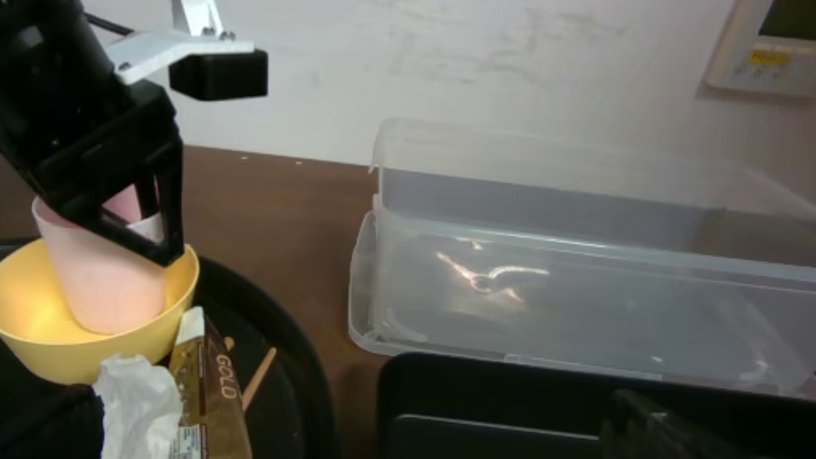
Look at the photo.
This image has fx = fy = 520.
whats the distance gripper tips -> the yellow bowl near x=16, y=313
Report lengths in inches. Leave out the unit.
11.6
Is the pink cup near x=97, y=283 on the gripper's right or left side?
left
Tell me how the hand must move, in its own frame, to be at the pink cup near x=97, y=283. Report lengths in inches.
left 5.6, down 3.2, forward 7.1
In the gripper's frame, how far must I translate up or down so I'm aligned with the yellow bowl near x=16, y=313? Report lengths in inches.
down 4.2
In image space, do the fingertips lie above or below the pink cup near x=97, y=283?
Below
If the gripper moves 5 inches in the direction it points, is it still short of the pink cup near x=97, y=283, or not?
Yes
